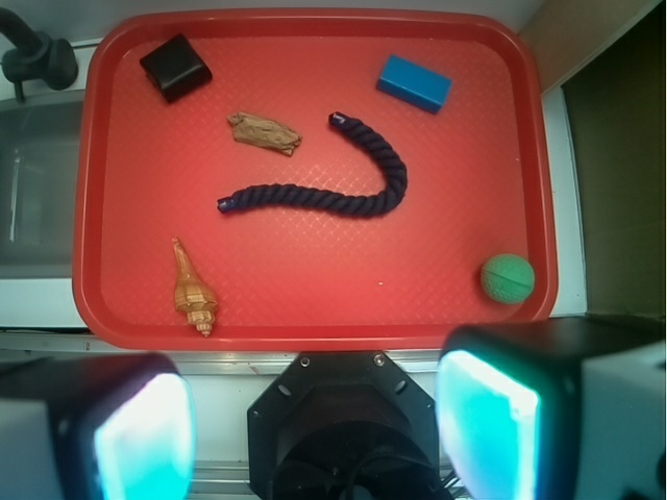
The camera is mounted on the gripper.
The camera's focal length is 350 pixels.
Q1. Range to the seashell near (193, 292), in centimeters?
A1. That's 27.7 centimeters.

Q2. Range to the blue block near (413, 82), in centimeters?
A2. That's 30.2 centimeters.

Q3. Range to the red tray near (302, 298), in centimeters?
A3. That's 29.6 centimeters.

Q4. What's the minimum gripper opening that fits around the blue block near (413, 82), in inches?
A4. Probably around 1.4 inches.

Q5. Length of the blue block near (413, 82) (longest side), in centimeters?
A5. 6.2 centimeters or so.

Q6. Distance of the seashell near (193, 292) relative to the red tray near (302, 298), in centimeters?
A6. Best guess: 9.0 centimeters.

